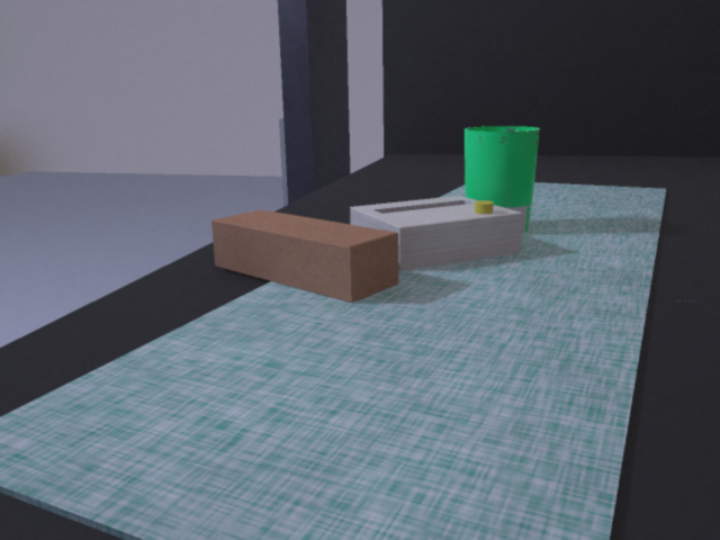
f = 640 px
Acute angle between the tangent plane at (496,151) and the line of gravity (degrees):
2
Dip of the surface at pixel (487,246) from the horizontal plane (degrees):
90
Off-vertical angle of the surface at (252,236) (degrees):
0
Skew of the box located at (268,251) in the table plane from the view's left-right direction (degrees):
41
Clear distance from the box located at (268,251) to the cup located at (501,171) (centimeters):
15
